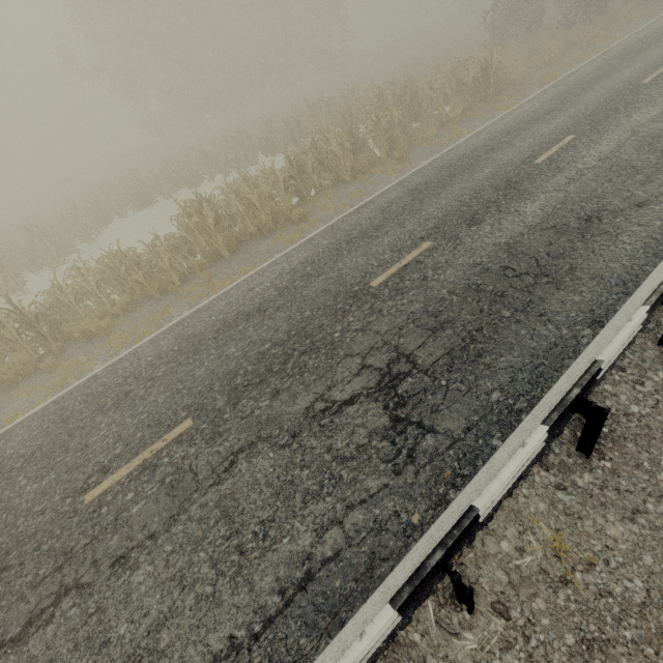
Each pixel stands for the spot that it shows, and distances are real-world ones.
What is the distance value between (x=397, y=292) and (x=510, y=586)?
447 cm

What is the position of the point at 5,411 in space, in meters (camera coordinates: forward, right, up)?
(7.78, -7.65, -1.88)

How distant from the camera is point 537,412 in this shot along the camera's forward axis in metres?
3.98

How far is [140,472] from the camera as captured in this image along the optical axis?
491 centimetres

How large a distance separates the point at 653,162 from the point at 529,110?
6.30 metres

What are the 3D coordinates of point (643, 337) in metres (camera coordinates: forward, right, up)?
(4.41, 4.16, -0.08)

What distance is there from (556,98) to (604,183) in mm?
7334

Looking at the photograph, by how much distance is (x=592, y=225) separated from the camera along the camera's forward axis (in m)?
6.11

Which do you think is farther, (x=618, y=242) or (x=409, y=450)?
(x=618, y=242)

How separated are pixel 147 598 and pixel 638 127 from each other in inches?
526

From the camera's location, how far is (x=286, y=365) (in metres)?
5.69

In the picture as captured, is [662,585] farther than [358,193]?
No

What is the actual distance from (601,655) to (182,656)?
3669mm

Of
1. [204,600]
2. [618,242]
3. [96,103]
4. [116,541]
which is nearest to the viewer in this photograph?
[204,600]

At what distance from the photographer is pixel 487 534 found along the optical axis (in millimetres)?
3359

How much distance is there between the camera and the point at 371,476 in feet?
13.0

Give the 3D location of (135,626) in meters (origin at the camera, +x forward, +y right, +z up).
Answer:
(3.50, -2.07, -3.11)

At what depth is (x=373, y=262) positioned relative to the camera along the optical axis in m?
7.28

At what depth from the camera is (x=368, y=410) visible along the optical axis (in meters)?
4.59

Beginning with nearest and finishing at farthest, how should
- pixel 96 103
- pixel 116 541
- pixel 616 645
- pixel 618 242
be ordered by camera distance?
1. pixel 616 645
2. pixel 116 541
3. pixel 618 242
4. pixel 96 103

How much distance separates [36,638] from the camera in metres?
3.67

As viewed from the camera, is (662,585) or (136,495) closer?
(662,585)

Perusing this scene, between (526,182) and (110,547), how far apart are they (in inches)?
409
